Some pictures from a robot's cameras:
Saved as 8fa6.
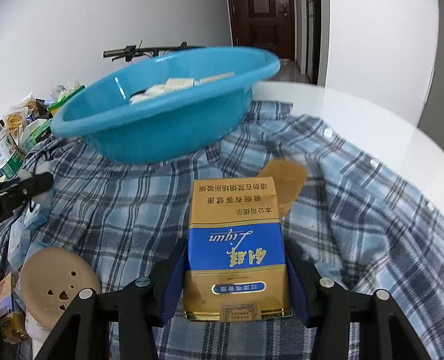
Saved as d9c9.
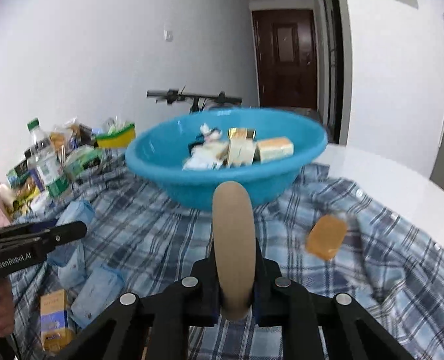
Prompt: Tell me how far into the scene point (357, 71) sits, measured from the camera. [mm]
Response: 1032 millimeters

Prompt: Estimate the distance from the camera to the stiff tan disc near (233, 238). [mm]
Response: 77 millimeters

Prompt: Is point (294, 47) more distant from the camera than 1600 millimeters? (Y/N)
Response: Y

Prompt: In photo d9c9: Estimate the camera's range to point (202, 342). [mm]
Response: 141 millimeters

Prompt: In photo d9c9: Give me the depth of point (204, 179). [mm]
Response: 204 millimeters

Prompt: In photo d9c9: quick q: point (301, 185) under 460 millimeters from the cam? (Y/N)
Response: Y

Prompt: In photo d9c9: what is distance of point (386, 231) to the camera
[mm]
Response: 215 millimeters

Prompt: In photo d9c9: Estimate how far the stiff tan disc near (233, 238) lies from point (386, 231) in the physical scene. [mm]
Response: 277 millimeters

